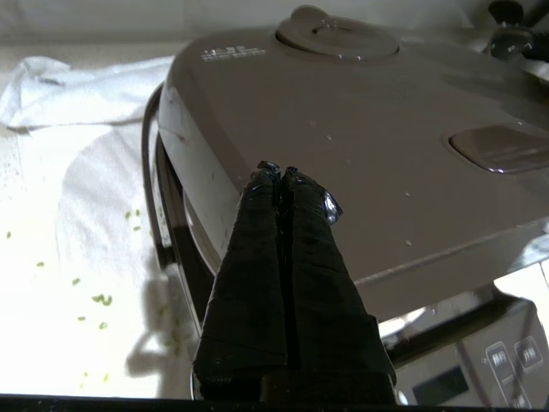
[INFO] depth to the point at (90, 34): 50.8 centimeters.
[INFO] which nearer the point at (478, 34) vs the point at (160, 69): The point at (160, 69).
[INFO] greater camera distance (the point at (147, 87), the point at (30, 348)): The point at (147, 87).
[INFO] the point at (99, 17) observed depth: 49.4 centimeters.
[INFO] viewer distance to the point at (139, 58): 55.6 centimeters.
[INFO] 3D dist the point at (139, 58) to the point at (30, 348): 42.0 centimeters.
